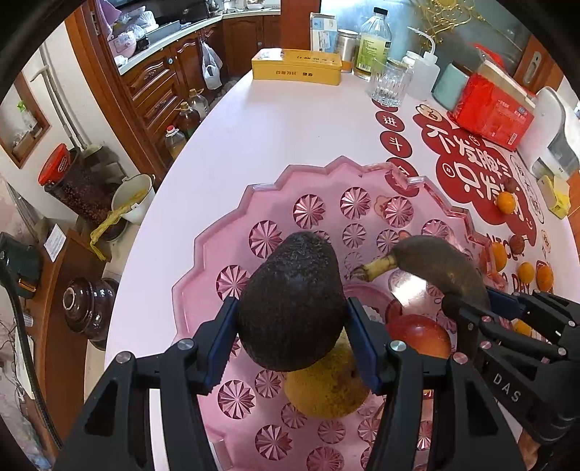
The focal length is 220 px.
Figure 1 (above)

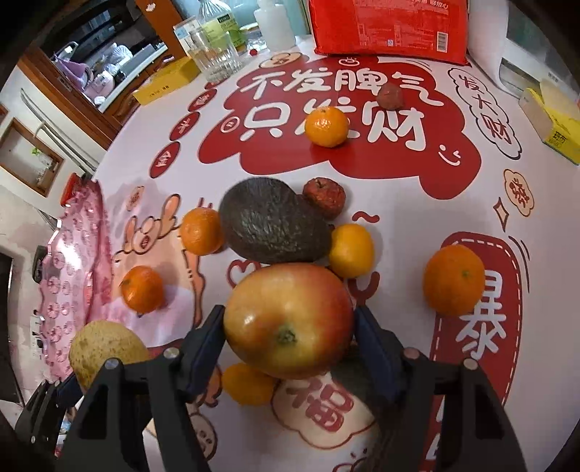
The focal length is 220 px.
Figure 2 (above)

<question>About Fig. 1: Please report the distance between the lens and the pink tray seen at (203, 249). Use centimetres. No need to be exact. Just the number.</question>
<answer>15</answer>
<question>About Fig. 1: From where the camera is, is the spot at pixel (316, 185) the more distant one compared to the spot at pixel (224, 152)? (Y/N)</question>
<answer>N</answer>
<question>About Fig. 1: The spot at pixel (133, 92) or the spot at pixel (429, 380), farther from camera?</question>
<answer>spot at pixel (133, 92)</answer>
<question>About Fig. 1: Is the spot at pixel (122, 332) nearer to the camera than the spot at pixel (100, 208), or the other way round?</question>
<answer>spot at pixel (122, 332)</answer>
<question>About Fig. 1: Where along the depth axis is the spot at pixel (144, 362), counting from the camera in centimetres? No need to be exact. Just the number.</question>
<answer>6</answer>
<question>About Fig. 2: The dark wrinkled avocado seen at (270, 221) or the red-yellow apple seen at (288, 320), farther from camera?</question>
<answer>dark wrinkled avocado</answer>
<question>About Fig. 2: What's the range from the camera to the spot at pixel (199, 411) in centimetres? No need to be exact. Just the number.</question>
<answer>14</answer>
